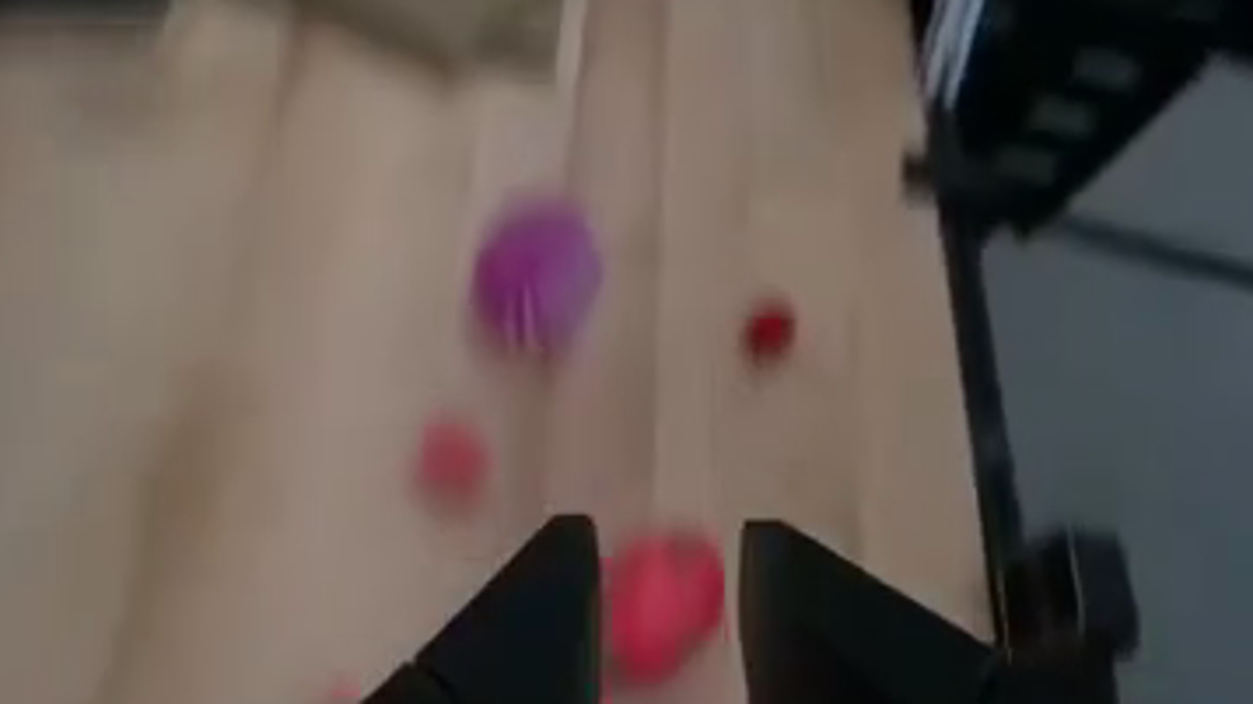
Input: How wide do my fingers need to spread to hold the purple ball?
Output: ~5.0 cm
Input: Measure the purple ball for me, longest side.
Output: ~7.3 cm
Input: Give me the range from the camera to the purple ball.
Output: ~45.1 cm
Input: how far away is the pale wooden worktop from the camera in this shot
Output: ~41.4 cm
